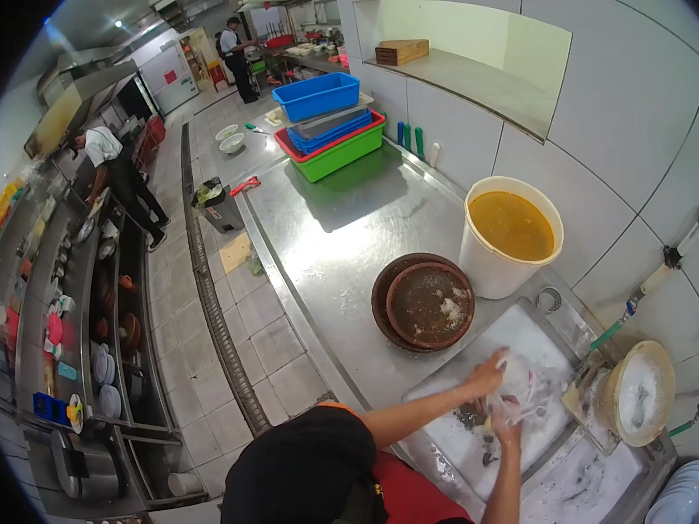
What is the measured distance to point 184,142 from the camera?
11.698ft

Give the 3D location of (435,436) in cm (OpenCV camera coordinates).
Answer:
(21.1, 44.6, 55.6)

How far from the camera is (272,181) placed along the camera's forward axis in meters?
1.10

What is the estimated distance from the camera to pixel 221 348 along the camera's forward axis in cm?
170.2

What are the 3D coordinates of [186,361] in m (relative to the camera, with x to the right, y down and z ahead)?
(-1.245, 0.725, 1.653)

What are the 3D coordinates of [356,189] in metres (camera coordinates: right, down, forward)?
(0.022, -0.269, 0.971)

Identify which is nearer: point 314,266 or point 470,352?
point 470,352

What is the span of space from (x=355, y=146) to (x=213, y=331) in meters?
1.61

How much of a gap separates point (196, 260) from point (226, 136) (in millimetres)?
1286

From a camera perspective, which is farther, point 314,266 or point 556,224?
point 314,266

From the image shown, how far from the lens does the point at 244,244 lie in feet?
6.92

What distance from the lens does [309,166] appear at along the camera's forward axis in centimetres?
97.0

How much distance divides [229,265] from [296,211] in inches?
52.59

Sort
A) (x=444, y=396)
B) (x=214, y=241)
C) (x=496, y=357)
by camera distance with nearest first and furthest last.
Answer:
(x=444, y=396)
(x=496, y=357)
(x=214, y=241)

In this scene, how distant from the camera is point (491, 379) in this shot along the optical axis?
444 millimetres

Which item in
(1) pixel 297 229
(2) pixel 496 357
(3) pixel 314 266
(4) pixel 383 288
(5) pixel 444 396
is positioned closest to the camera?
(5) pixel 444 396

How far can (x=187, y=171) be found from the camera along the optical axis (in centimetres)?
305.3

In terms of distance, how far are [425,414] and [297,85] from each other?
110.6 centimetres

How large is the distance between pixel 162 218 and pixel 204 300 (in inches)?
56.98

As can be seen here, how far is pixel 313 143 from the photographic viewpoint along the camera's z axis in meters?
0.91

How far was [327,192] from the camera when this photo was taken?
3.242 ft

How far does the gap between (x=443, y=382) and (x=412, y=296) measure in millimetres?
252

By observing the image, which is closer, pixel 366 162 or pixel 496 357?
pixel 496 357
